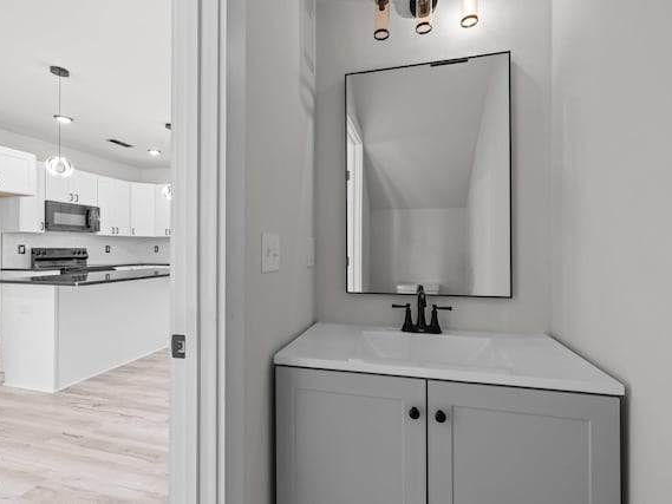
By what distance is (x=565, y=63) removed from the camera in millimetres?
1352

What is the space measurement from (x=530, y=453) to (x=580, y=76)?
1.19 metres

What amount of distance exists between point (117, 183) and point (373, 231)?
561 centimetres

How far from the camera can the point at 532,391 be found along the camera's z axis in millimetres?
1003

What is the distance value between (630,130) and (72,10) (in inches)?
121

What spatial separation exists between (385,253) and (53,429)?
7.77ft

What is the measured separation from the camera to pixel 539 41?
150cm

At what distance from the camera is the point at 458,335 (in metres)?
1.47

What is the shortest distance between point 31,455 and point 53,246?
163 inches

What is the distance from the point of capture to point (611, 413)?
95 centimetres

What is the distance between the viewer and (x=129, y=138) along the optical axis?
4.98 metres

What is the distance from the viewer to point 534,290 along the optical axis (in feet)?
4.94

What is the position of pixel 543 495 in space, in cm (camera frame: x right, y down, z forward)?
(56, 65, 99)

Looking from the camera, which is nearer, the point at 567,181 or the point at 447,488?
the point at 447,488

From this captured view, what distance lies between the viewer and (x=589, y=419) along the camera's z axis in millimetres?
965

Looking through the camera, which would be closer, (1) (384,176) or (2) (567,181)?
(2) (567,181)

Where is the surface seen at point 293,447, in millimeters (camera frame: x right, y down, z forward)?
(-135, 620, 1163)

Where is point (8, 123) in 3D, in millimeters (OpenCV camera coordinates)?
(-3915, -1541, 4386)

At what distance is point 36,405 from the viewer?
2656mm

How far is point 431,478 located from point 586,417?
45cm

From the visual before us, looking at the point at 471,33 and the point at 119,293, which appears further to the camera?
the point at 119,293

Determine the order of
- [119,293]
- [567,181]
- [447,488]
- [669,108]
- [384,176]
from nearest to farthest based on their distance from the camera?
[669,108], [447,488], [567,181], [384,176], [119,293]

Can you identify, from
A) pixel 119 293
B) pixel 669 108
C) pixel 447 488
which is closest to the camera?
pixel 669 108
